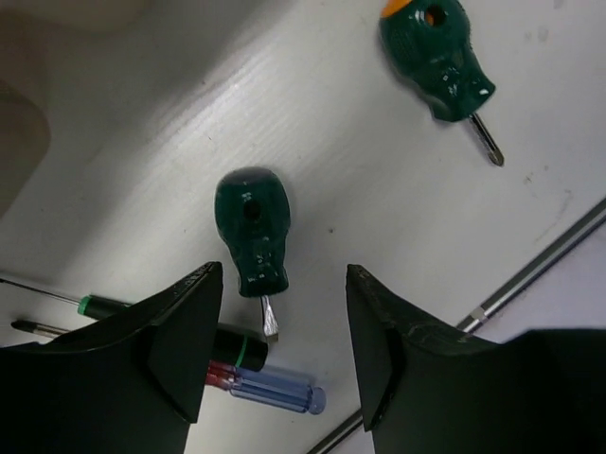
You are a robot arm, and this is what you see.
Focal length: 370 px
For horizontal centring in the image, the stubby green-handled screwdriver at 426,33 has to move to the left.
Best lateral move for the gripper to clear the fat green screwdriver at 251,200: right.
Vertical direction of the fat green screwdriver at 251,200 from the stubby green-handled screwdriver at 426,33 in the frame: down
